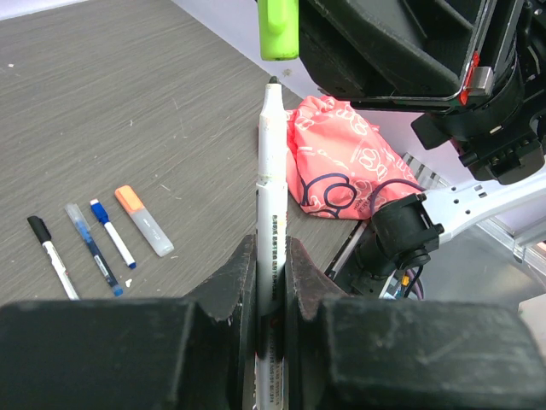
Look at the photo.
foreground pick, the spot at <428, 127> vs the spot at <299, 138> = the spot at <428, 127>
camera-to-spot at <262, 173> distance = 10.2 centimetres
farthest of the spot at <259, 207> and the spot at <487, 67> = the spot at <487, 67>
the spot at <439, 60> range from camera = 12.5 centimetres
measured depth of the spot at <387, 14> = 10.8 centimetres
